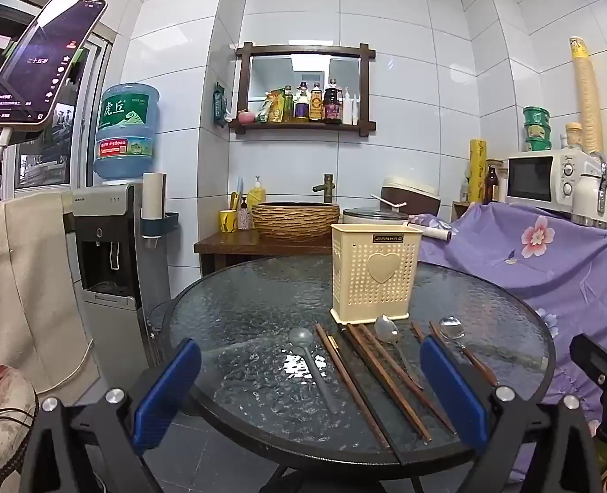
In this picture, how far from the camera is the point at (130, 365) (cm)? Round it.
92 cm
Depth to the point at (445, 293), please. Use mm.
565 mm
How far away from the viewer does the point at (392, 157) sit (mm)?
1406 mm
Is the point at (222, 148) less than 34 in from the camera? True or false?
false
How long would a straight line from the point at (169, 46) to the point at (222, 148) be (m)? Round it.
0.64 m
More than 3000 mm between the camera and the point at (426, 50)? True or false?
false
